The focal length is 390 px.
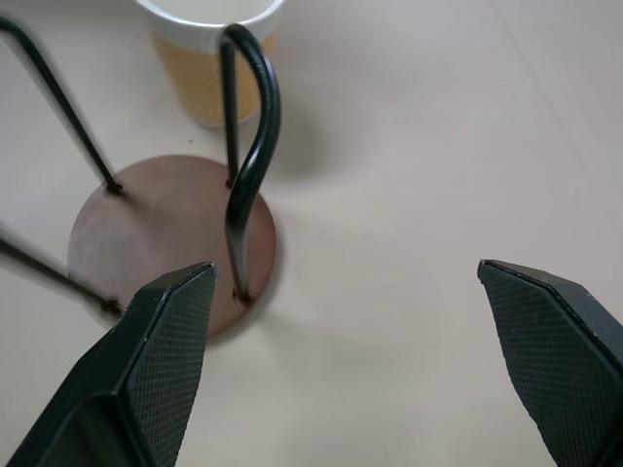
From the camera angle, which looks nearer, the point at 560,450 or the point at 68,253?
the point at 560,450

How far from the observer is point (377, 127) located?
10.23 inches

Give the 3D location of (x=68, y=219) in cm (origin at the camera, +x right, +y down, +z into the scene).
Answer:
(-12.5, -0.7, 20.0)

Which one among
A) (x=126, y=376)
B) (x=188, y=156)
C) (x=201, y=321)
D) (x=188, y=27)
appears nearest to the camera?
(x=126, y=376)

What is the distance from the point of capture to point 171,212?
0.210m

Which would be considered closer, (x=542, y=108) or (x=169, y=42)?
(x=169, y=42)

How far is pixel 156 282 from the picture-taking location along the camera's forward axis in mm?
80

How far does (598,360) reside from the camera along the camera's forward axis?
0.199ft

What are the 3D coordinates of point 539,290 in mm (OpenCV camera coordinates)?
(46, 12, 76)

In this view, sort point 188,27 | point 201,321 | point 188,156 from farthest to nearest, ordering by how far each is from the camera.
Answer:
point 188,156, point 188,27, point 201,321

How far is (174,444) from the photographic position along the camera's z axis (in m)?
0.071

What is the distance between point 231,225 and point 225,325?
0.340 feet

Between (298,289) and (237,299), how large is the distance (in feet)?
0.112

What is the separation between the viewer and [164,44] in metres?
0.178

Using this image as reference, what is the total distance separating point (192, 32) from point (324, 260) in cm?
13.2

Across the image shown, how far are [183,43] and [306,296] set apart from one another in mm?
139

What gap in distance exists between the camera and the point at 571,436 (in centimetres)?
6.7

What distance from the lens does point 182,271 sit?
8.9 cm

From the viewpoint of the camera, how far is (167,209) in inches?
8.28

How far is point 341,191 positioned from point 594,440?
0.191 m

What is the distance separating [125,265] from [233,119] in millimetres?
94

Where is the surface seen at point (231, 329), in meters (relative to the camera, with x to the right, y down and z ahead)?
(-0.039, 0.050, 0.199)

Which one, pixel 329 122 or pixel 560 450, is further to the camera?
pixel 329 122
